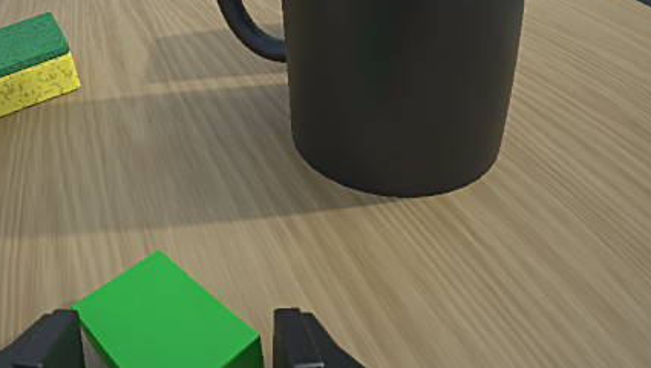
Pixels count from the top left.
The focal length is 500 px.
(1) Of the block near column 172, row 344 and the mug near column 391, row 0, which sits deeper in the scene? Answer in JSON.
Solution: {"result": "mug"}
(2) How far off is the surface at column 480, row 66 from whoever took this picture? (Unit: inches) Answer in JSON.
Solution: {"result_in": 5.5}
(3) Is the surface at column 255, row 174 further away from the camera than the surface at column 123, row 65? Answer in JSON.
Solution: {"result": false}
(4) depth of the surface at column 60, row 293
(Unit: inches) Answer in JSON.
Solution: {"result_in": 5.2}
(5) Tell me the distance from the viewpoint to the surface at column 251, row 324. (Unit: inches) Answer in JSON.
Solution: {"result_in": 5.1}
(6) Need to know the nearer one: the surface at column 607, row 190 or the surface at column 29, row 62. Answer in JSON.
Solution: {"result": "surface at column 607, row 190"}
